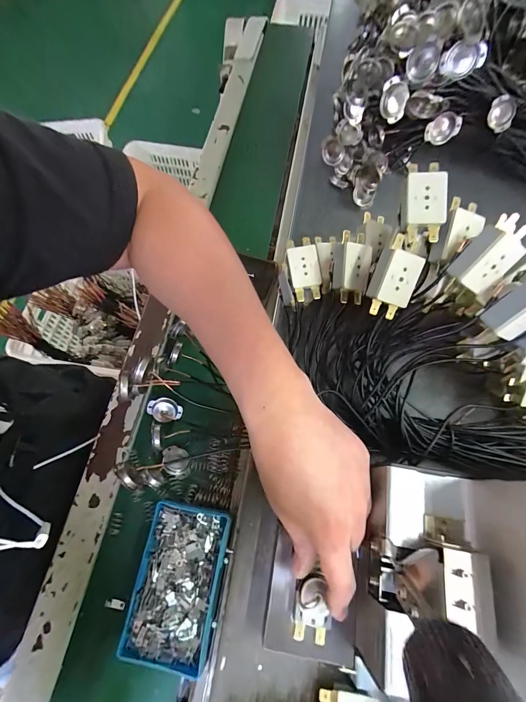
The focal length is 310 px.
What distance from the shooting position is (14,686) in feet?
0.843

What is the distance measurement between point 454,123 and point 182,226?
30.9 cm

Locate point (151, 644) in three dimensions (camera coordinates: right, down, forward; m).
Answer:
(-0.091, 0.239, 0.255)

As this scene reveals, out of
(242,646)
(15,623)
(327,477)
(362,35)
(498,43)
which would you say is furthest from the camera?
(498,43)

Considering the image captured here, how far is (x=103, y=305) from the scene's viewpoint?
91.6 centimetres

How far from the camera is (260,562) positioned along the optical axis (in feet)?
0.878

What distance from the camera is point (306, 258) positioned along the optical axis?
0.950 ft

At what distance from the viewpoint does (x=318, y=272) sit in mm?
288

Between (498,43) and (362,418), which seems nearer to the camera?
(362,418)

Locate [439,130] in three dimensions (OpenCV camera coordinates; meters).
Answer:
(0.192, -0.239, 0.341)

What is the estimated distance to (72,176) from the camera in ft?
0.704

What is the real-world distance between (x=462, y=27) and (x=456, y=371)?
320 millimetres

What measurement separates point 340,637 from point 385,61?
541 millimetres

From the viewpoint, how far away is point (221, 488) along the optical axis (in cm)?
31.1

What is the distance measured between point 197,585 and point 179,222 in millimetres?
311

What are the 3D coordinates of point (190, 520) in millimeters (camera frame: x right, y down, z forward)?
(-68, 159, 294)

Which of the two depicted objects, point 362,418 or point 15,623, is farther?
point 15,623

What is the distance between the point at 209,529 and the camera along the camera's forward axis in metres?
0.290

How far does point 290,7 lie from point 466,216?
104.2 cm

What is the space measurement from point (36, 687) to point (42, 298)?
0.865 meters

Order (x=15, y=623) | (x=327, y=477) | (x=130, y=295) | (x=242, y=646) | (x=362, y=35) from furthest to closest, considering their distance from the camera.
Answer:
(x=130, y=295), (x=362, y=35), (x=15, y=623), (x=242, y=646), (x=327, y=477)

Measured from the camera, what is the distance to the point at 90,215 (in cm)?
22.9

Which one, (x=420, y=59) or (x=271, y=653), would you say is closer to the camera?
(x=271, y=653)
